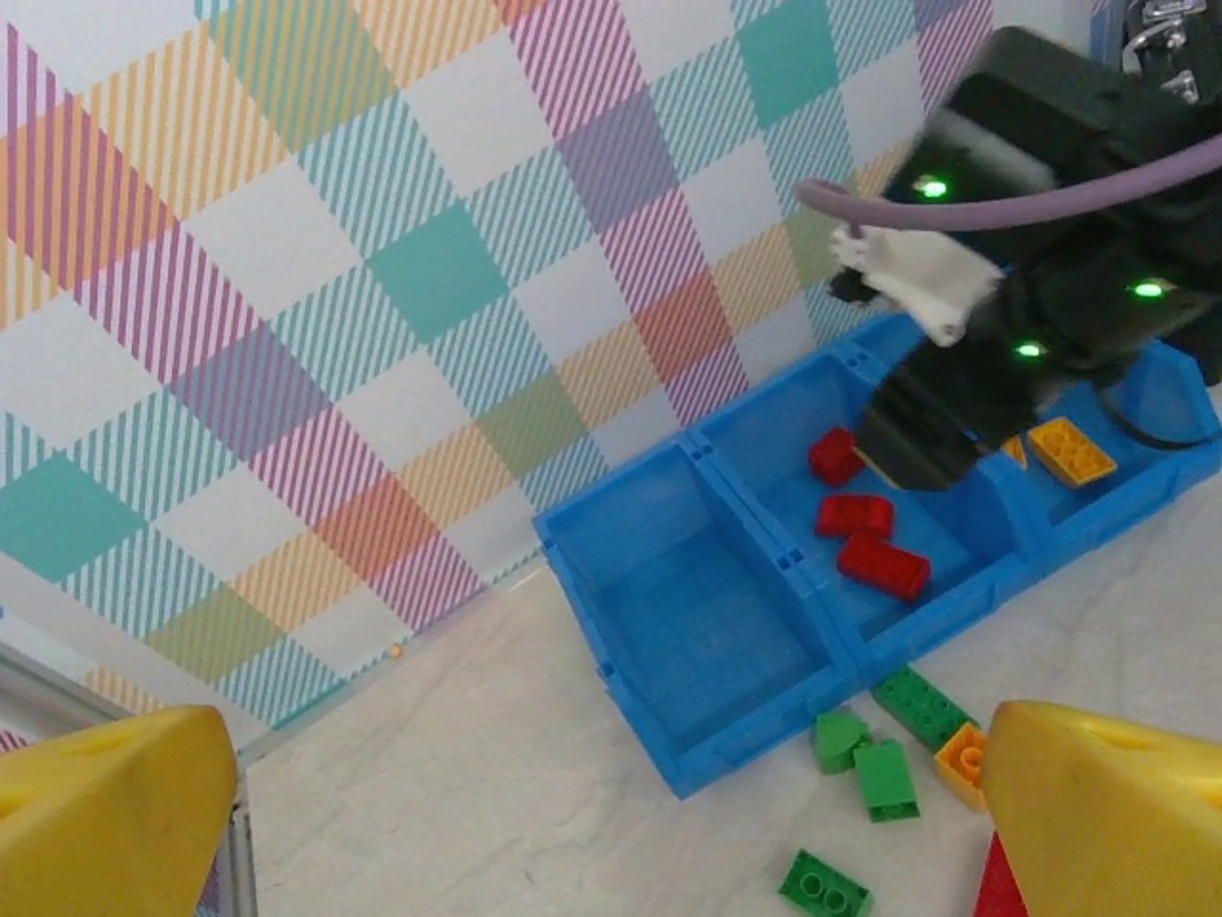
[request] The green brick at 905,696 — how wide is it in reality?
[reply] roughly 3.3 cm
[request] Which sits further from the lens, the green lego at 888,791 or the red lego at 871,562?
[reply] the red lego
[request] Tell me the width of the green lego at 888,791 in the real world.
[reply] roughly 3.0 cm
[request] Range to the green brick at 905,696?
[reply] roughly 52.3 cm
